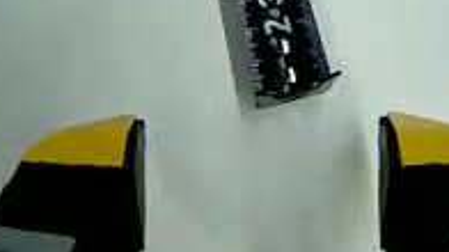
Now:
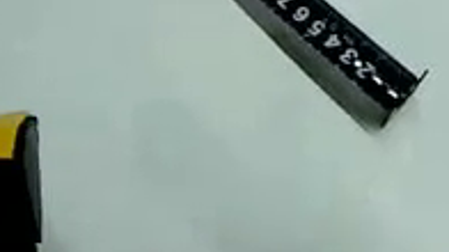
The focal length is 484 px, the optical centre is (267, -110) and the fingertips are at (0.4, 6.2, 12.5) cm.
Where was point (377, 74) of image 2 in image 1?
[288, 39]
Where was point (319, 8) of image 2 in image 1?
out of view
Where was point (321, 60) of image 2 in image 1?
out of view
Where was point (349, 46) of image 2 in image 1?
out of view
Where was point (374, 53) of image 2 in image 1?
[300, 12]
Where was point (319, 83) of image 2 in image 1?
[222, 12]
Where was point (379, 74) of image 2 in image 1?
[290, 40]
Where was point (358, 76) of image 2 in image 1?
[263, 29]
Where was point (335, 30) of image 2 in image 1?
out of view
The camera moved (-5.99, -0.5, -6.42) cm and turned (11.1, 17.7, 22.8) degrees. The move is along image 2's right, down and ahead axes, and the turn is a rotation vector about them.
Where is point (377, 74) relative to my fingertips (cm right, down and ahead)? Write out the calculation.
Same point in image 1: (288, 39)
Lens distortion: large, but it mostly cancels out here
Without the rotation = (288, 39) rotated by (-11.1, -17.7, -22.8) degrees = (218, 160)
Disparity in x = 218 − 377 = -159 px
Pixels from centre = 218 − 267 = -49 px
Depth = (focal length × move right − pixels from centre × move ahead) / disparity = (484 × (-5.99) − (-49) × (-6.42)) / (-159) = (-2899.16 − 314.58) / (-159) = -3213.74 / (-159) = 20.2 cm
Right of the camera ≈ 5.0 cm
Down from the camera ≈ 8.3 cm
Offset = (right, down, depth) − fingertips = (5.0, 8.3, 20.2) − (0.4, 6.2, 12.5) = (4.6, 2.1, 7.7) cm
If I closed now, would that point be between the fingertips? no
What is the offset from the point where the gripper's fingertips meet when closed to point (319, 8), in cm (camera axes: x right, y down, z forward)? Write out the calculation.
Same point in image 1: out of view, so can't triangulate
Estimated depth ≈ 21.9 cm
Right of the camera ≈ 2.4 cm
Down from the camera ≈ 5.5 cm
Offset = (right, down, depth) − fingertips = (2.4, 5.5, 21.9) − (0.4, 6.2, 12.5) = (2.0, -0.7, 9.4) cm
If I closed now, would that point be between the fingertips? no
